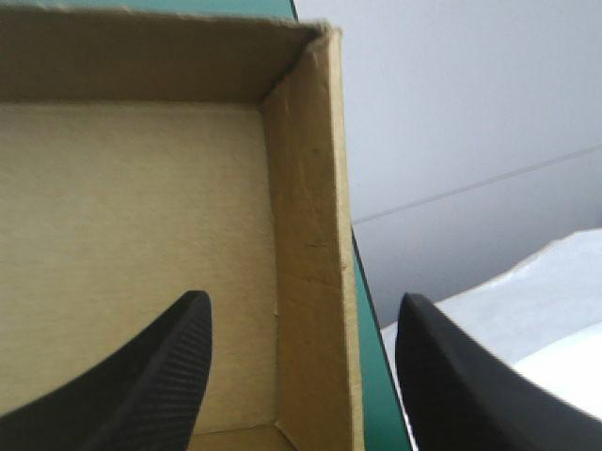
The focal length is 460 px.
Distance from camera to the spot at pixel (593, 151) minus distance to the spot at pixel (201, 234): what is it in mm? No need to be exact. -> The spot at pixel (593, 151) is farther by 280 millimetres.
depth check: the spot at pixel (383, 94) beyond the spot at pixel (36, 403)? -> yes
In this image, is the spot at pixel (24, 381) over 100 millimetres away from the camera? -> yes
Depth to the spot at pixel (451, 174), please. (Unit: mm) No need to be exact. -> Somewhere near 470 millimetres.
Find the distance between the spot at pixel (372, 200) and the camera. (Unit: mm) No need to be exact. -> Approximately 450 millimetres.
Please give distance of the spot at pixel (372, 200) from the spot at pixel (451, 174). (Unit: mm) No need to be exact. -> Straight line: 88 millimetres.
